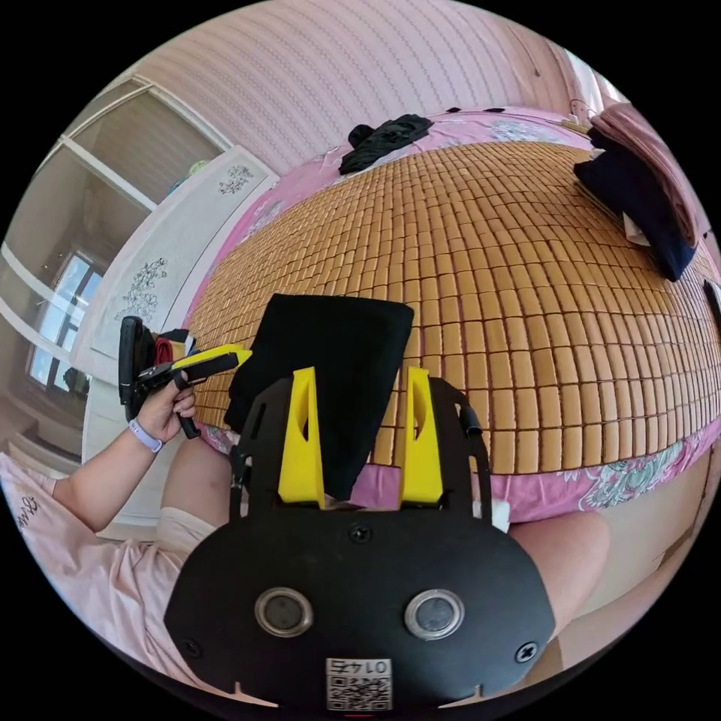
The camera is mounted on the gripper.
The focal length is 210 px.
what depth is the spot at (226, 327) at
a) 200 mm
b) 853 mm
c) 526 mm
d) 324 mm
c
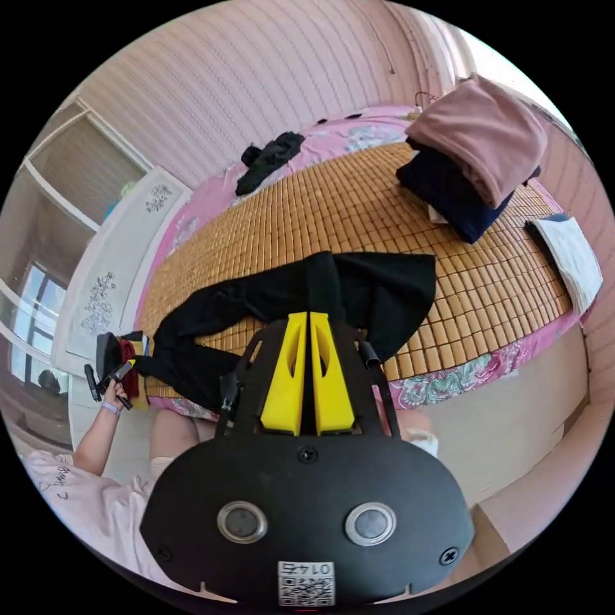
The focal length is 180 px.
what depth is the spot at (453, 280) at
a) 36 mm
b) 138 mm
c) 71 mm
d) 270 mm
d
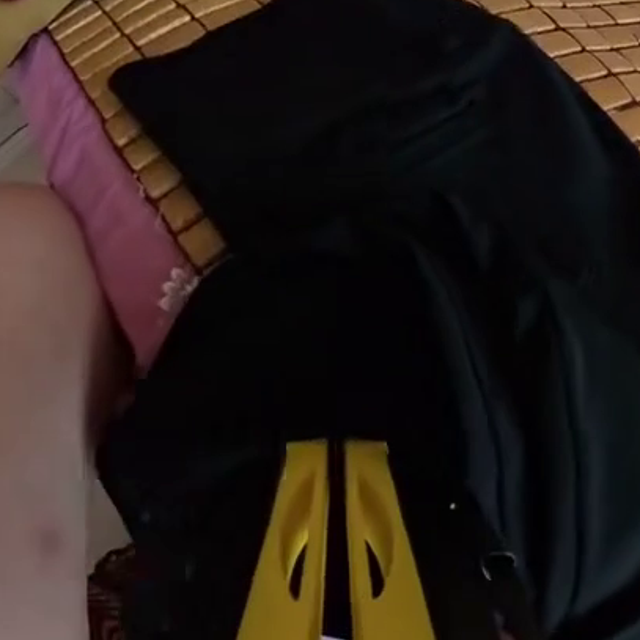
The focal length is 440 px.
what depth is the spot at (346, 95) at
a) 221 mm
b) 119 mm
a
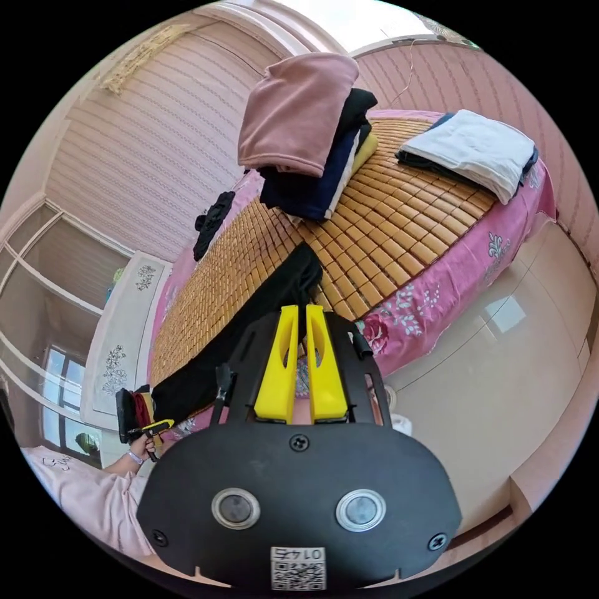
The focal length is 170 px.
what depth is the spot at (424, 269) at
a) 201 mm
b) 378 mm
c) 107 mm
a
